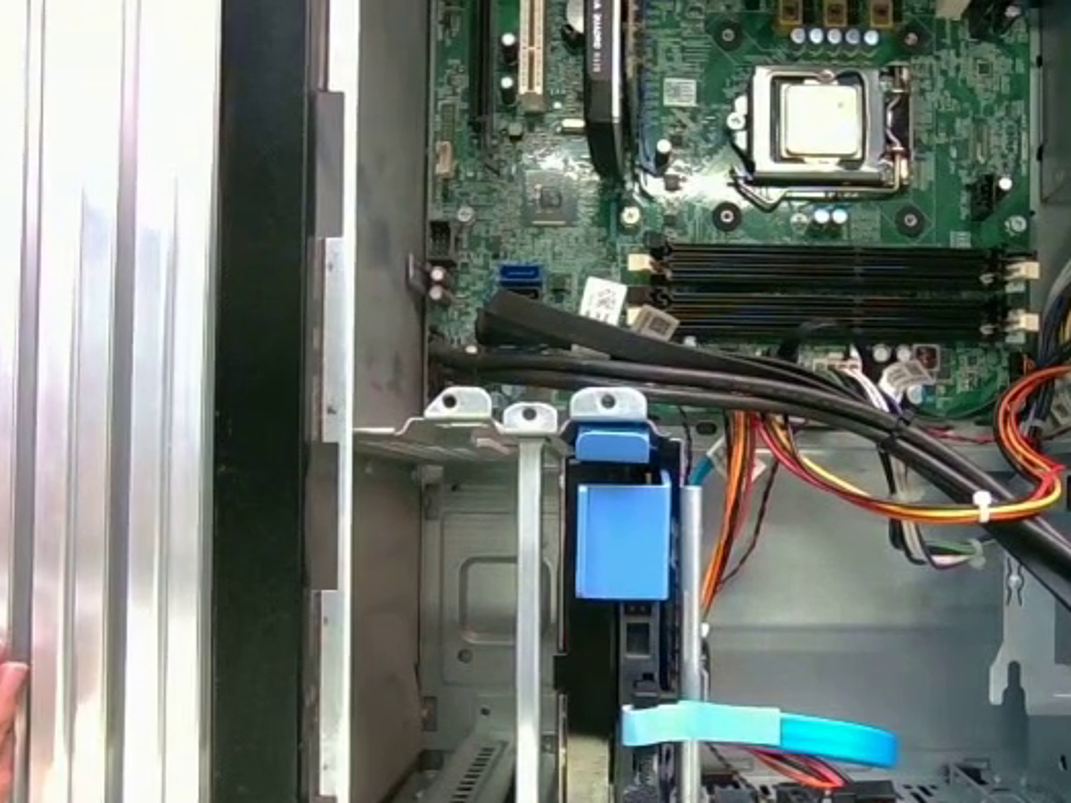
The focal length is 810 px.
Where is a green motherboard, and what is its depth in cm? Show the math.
Pixel: (521, 195)
Edge pixels: (435, 171), (1029, 171)
Apparent size = 1029 - 435 = 594 px
Actual size ≈ 24.4 cm
Depth = focal length * actual size / apparent size = 810 * 24.4 / 594 = 33.3 cm
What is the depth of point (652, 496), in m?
0.186
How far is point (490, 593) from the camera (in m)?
0.338
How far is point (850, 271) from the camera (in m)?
0.324
